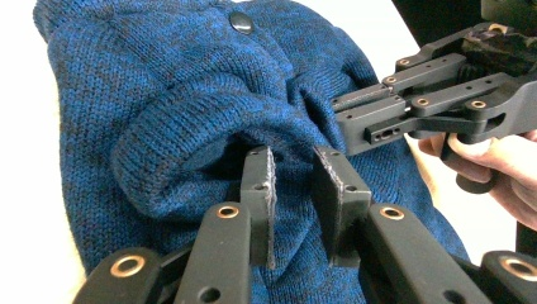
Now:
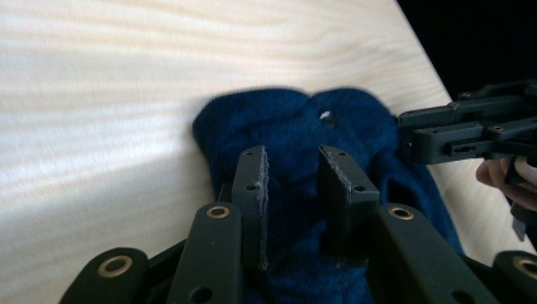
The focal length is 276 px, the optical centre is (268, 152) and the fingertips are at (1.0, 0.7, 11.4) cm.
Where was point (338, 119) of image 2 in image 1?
[257, 27]
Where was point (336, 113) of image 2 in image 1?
[254, 21]
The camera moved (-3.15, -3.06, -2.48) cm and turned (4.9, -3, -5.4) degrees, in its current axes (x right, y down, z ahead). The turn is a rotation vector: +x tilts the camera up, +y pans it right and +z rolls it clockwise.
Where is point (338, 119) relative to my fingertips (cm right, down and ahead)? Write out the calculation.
Same point in image 1: (257, 27)
Lens distortion: small
With the camera's turn undone = (257, 27) rotated by (-4.9, 3, 5.4) degrees = (282, 55)
Disparity in y = 55 - 119 = -64 px
Pixels from centre = 55 - 152 = -97 px
Depth = (focal length * move down - pixels from centre * move ahead) / disparity = (276 * (-3.06) - (-97) * (-2.48)) / (-64) = (-844.56 - 240.56) / (-64) = -1085.12 / (-64) = 17.0 cm
Right of the camera = (x - centre x) * depth / focal length = (338 - 268) * 17.0 / 276 = 4.3 cm
Down from the camera = (y - centre y) * depth / focal length = (119 - 152) * 17.0 / 276 = -2.0 cm
Offset = (right, down, depth) - fingertips = (4.3, -2.0, 17.0) - (1.0, 0.7, 11.4) = (3.3, -2.7, 5.6) cm
Would closing now pinch that exact spot? no
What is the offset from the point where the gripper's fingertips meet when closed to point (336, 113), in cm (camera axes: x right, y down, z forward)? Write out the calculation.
Same point in image 1: (254, 21)
Lens distortion: small
With the camera's turn undone = (254, 21) rotated by (-4.9, 3, 5.4) degrees = (280, 49)
Disparity in y = 49 - 113 = -64 px
Pixels from centre = 49 - 152 = -103 px
Depth = (focal length * move down - pixels from centre * move ahead) / disparity = (276 * (-3.06) - (-103) * (-2.48)) / (-64) = (-844.56 - 255.44) / (-64) = -1100 / (-64) = 17.2 cm
Right of the camera = (x - centre x) * depth / focal length = (336 - 268) * 17.2 / 276 = 4.2 cm
Down from the camera = (y - centre y) * depth / focal length = (113 - 152) * 17.2 / 276 = -2.4 cm
Offset = (right, down, depth) - fingertips = (4.2, -2.4, 17.2) - (1.0, 0.7, 11.4) = (3.2, -3.1, 5.8) cm
Would closing now pinch that exact spot? no
